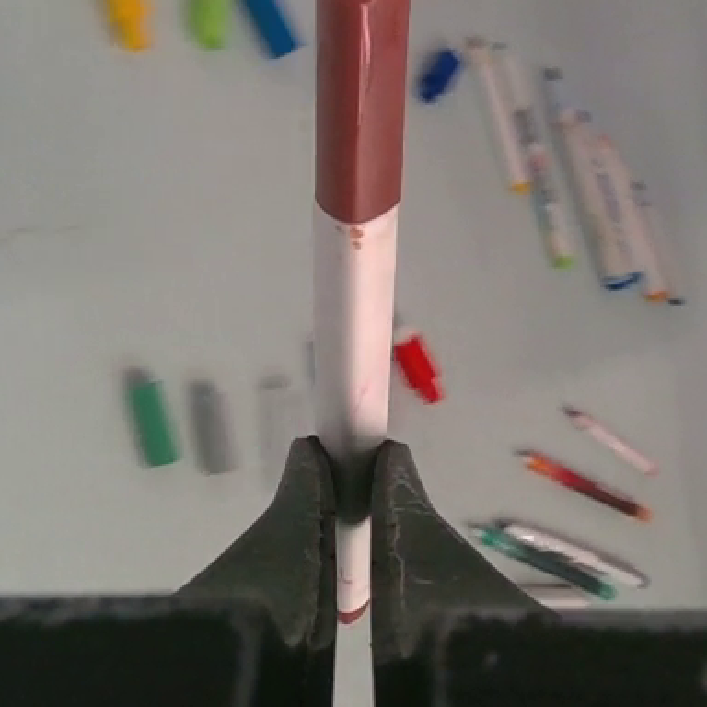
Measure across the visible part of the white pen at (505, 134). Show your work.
True size ≈ 8.9 cm
Edges: (475, 38), (524, 192)
Size in the image = √((524 − 475)² + (192 − 38)²) = 162 px
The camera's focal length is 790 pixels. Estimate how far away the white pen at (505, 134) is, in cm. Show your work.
Depth = focal length × true size / size in the image = 790 × 8.9 / 162 = 43.4 cm
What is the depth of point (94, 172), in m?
0.290
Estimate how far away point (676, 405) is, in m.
0.533
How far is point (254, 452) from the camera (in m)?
0.322
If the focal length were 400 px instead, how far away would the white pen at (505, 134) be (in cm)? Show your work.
Depth = focal length × true size / size in the image = 400 × 8.9 / 162 = 22.0 cm
